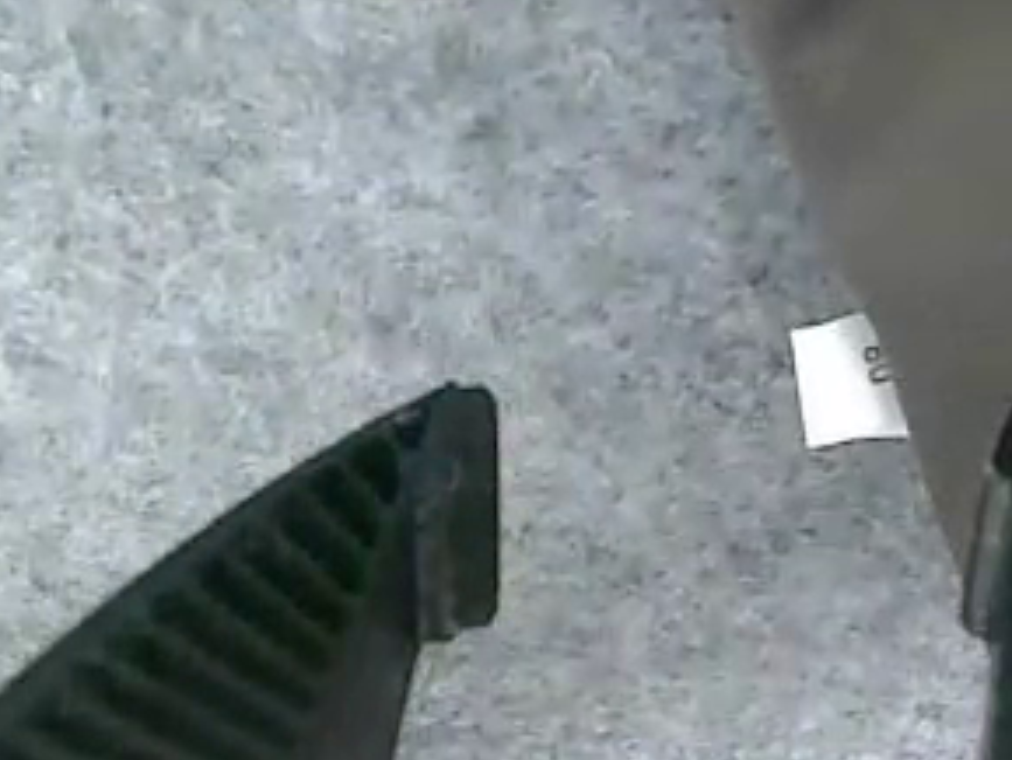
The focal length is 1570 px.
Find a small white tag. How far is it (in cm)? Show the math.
Pixel: (845, 390)
Edge pixels: (838, 321), (856, 439)
Apparent span = √((856 − 838)² + (439 − 321)²) = 119 px
Physical span ≈ 1.4 cm
Distance = focal length × physical span ÷ apparent span = 1570 × 1.4 ÷ 119 = 18.5 cm
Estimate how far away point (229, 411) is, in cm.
21.0
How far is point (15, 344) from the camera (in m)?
0.206
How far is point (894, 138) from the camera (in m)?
0.152
